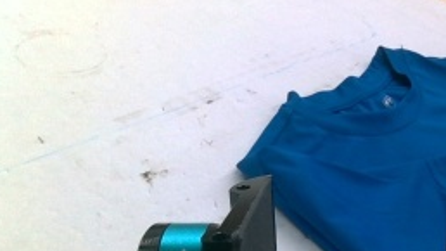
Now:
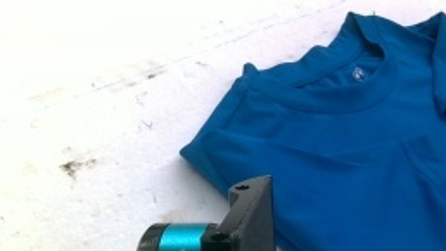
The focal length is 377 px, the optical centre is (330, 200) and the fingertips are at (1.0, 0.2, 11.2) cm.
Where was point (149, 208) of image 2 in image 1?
[211, 211]
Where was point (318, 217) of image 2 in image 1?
[354, 222]
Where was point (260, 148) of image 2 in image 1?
[305, 162]
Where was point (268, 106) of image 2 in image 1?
[310, 128]
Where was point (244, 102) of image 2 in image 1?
[289, 125]
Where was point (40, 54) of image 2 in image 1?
[121, 83]
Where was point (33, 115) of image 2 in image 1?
[118, 132]
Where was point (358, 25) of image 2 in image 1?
[387, 57]
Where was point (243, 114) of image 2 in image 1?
[288, 134]
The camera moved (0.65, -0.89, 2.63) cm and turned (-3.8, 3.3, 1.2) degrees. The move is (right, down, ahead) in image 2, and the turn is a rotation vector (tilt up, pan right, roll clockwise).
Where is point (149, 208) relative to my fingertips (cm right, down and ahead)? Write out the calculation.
Same point in image 1: (211, 211)
Lens distortion: small
Corrected for the turn = (211, 211) rotated by (3.8, -3.3, -1.2) degrees = (187, 189)
Shift in x = 187 − 149 = 38 px
Pixels from centre = 187 − 330 = -143 px
Depth = (focal length × move right − pixels from centre × move ahead) / shift = (377 × 0.65 − (-143) × 2.63) / 38 = (245.05 − (-376.09)) / 38 = 621.14 / 38 = 16.3 cm
Right of the camera = (x − centre x) × depth / focal length = (149 − 330) × 16.3 / 377 = -7.8 cm
Down from the camera = (y − centre y) × depth / focal length = (208 − 200) × 16.3 / 377 = 0.3 cm
From the fingertips = (right, down, depth) − fingertips = (-7.8, 0.3, 16.3) − (1.0, 0.2, 11.2) = (-8.8, 0.1, 5.1) cm
Would the fingertips close on that exact spot? no
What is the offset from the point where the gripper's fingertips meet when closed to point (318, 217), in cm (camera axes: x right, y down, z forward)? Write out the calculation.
Same point in image 1: (354, 222)
Lens distortion: small
Corrected for the turn = (354, 222) rotated by (3.8, -3.3, -1.2) degrees = (332, 197)
Shift in y = 197 − 217 = -20 px
Pixels from centre = 197 − 200 = -3 px
Depth = (focal length × move down − pixels from centre × move ahead) / shift = (377 × (-0.89) − (-3) × 2.63) / (-20) = (-335.53 − (-7.89)) / (-20) = -327.64 / (-20) = 16.4 cm
Right of the camera = (x − centre x) × depth / focal length = (318 − 330) × 16.4 / 377 = -0.5 cm
Down from the camera = (y − centre y) × depth / focal length = (217 − 200) × 16.4 / 377 = 0.7 cm
From the fingertips = (right, down, depth) − fingertips = (-0.5, 0.7, 16.4) − (1.0, 0.2, 11.2) = (-1.5, 0.5, 5.2) cm
Would the fingertips close on that exact spot? no
